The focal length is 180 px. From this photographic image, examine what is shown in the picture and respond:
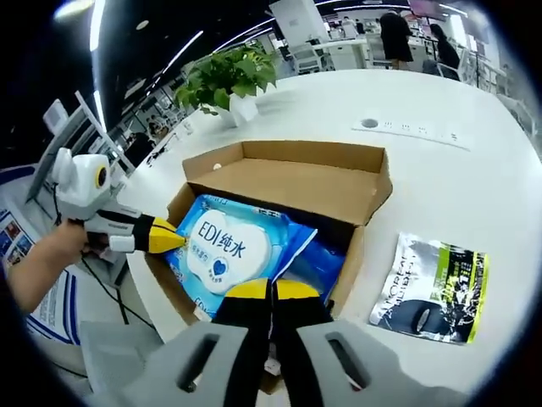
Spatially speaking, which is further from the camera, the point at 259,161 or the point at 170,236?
the point at 259,161

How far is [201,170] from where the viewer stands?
0.324 m

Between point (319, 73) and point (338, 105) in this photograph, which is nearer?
point (338, 105)

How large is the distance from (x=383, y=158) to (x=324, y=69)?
10.682 ft

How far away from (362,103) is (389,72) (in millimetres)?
414

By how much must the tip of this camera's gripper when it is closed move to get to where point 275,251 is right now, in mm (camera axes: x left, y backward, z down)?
(8, -5, -16)

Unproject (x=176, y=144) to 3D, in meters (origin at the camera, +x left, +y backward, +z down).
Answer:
(0.563, -0.916, -0.330)

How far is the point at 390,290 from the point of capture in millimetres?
148

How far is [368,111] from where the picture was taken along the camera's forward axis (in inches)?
14.56

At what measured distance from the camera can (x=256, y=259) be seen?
13.3cm

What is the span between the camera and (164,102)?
15.762ft

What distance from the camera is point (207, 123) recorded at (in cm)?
88.8

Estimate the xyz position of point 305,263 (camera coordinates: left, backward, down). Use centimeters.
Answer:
(-3.3, -16.6, 6.2)

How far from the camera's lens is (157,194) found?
1.875 feet

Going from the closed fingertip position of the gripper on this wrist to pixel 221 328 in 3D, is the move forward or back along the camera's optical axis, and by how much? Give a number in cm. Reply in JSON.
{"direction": "back", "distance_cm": 7.1}

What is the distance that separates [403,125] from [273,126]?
1.183 ft

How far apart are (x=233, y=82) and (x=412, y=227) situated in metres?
0.584

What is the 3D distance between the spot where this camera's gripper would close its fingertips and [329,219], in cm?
5.8

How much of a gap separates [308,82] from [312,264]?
816 mm

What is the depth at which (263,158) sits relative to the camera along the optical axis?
365 millimetres

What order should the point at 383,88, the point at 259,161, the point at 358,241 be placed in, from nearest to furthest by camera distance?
1. the point at 358,241
2. the point at 259,161
3. the point at 383,88

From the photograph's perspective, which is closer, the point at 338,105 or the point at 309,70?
the point at 338,105

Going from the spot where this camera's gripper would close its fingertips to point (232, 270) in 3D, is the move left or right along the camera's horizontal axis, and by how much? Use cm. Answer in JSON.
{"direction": "left", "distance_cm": 4.3}

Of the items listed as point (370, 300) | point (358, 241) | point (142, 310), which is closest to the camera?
point (358, 241)

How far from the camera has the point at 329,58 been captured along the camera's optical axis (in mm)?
2229

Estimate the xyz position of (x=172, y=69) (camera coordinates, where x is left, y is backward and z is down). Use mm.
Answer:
(3519, -4320, -4624)

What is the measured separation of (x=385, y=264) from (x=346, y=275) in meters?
0.104
